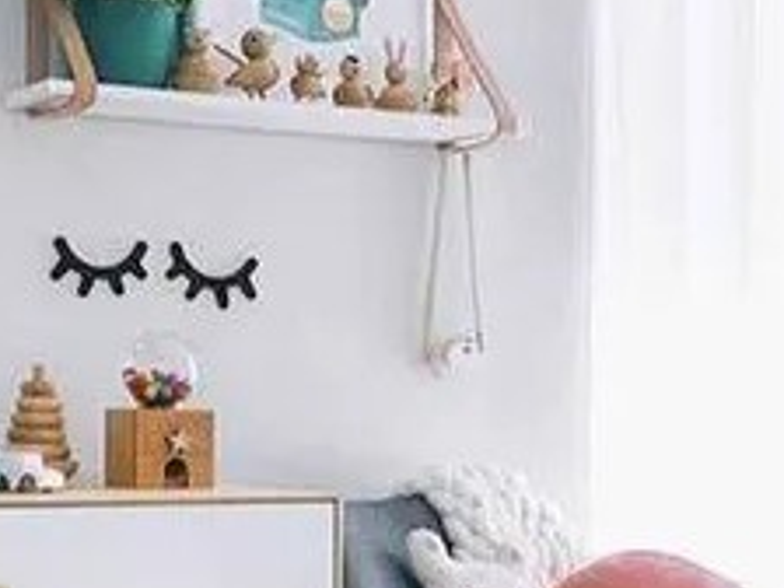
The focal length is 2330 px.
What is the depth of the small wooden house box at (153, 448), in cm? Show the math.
Opposite edges: (103, 448), (216, 448)
Actual size ≈ 14.1 cm
Size in pixels = 216 − 103 = 113 px
Depth = focal length × actual size / size in pixels = 2330 × 14.1 / 113 = 290.7 cm
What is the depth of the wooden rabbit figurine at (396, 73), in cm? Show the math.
Opposite edges: (404, 43), (395, 113)
Actual size ≈ 10.1 cm
Size in pixels = √((404 − 395)² + (113 − 43)²) = 71 px
Depth = focal length × actual size / size in pixels = 2330 × 10.1 / 71 = 331.5 cm
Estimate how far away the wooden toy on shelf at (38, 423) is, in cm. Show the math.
Opposite edges: (38, 364), (66, 481)
Actual size ≈ 15.4 cm
Size in pixels = √((66 − 38)² + (481 − 364)²) = 120 px
Depth = focal length × actual size / size in pixels = 2330 × 15.4 / 120 = 299.0 cm
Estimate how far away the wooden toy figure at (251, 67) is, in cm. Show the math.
Opposite edges: (256, 27), (256, 99)
Actual size ≈ 9.9 cm
Size in pixels = 99 − 27 = 72 px
Depth = focal length × actual size / size in pixels = 2330 × 9.9 / 72 = 320.4 cm
